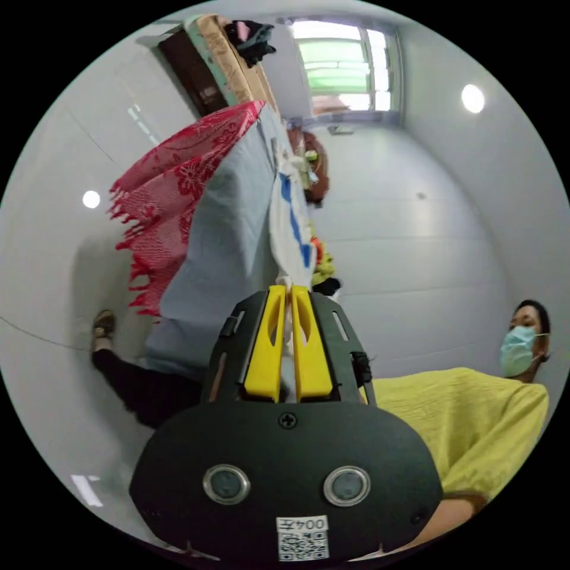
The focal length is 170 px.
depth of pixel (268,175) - 45.5 centimeters.
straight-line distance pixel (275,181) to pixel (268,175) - 6.4 centimeters.
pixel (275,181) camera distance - 51.4 centimeters.
